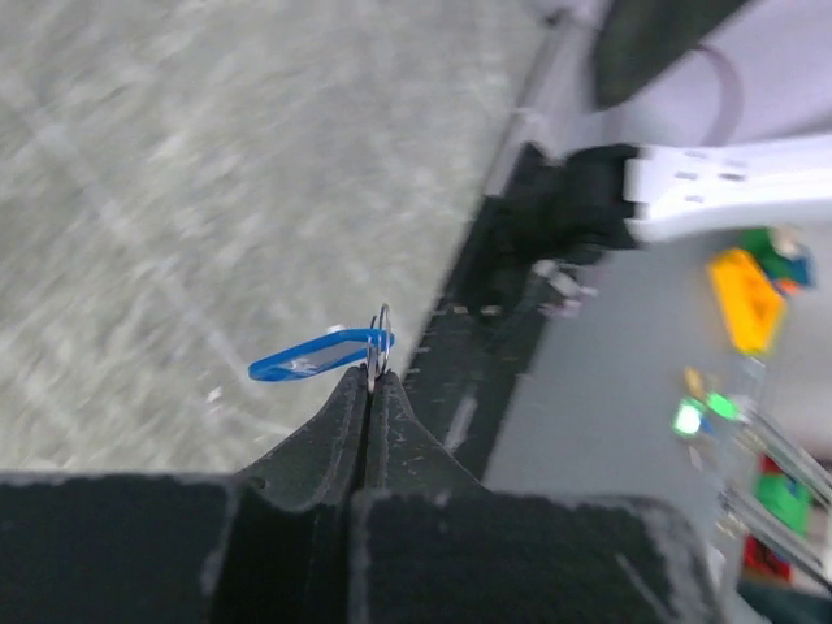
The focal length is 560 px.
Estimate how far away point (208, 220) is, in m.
0.405
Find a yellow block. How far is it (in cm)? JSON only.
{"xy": [750, 302], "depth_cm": 75.2}
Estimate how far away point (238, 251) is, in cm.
41.5
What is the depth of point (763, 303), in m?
0.772
